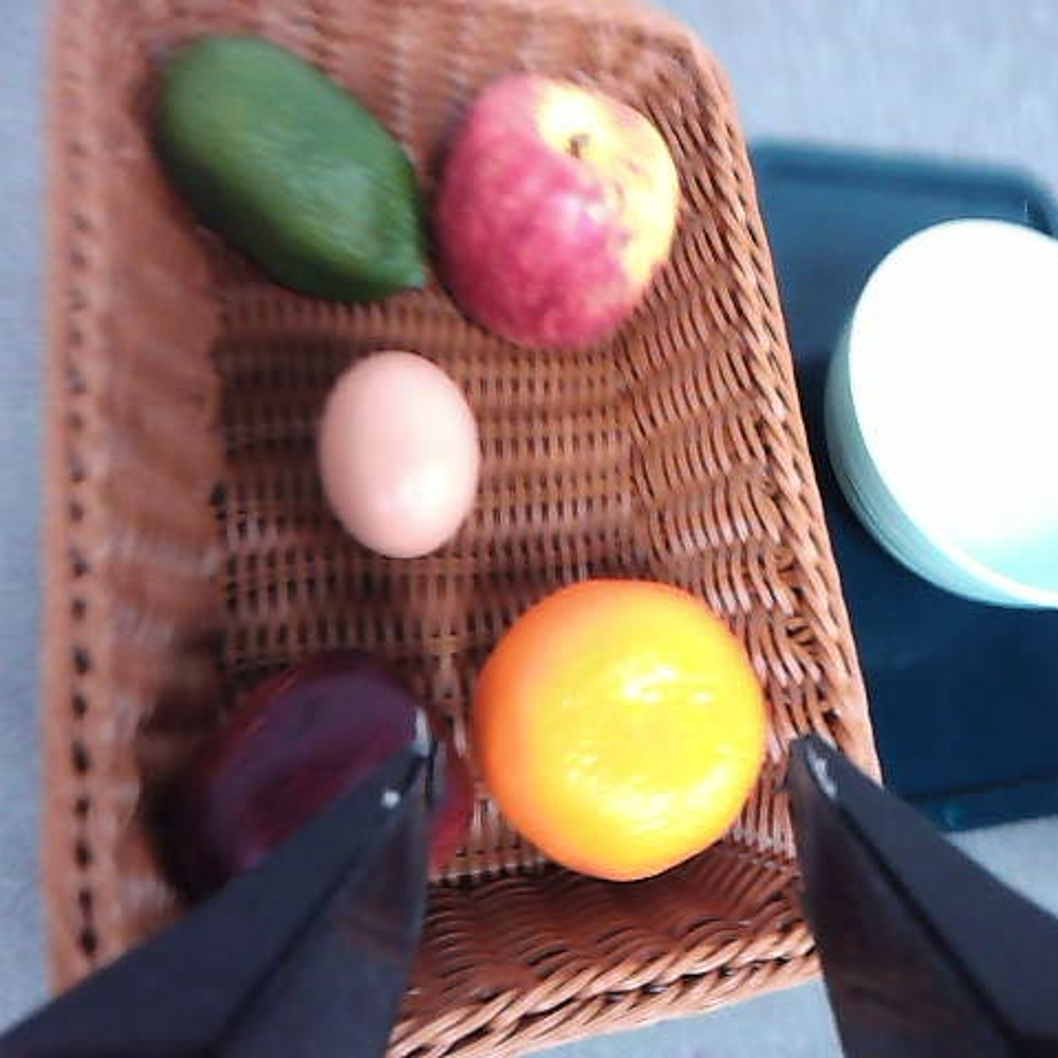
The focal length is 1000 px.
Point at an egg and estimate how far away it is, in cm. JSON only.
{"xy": [402, 452], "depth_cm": 26.8}
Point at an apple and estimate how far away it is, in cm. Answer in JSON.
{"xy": [556, 210], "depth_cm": 27.2}
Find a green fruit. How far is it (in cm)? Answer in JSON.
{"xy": [292, 166], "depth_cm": 26.9}
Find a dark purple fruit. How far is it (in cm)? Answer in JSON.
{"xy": [300, 761], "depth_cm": 21.8}
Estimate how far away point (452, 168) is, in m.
0.283
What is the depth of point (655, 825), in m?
0.243
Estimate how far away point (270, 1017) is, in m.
0.077
